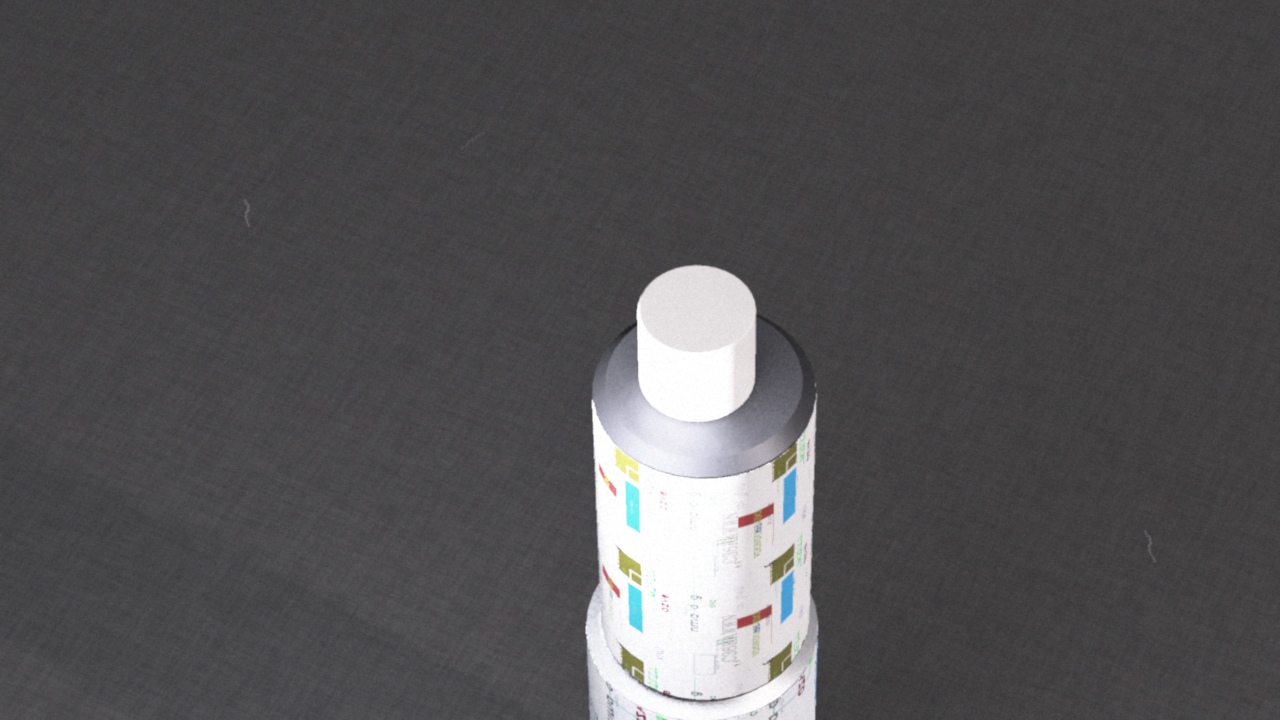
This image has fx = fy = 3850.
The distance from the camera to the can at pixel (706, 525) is 1.131 meters.
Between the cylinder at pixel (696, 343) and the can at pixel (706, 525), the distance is 0.062 meters.
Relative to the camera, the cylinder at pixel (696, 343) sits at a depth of 1.099 meters.
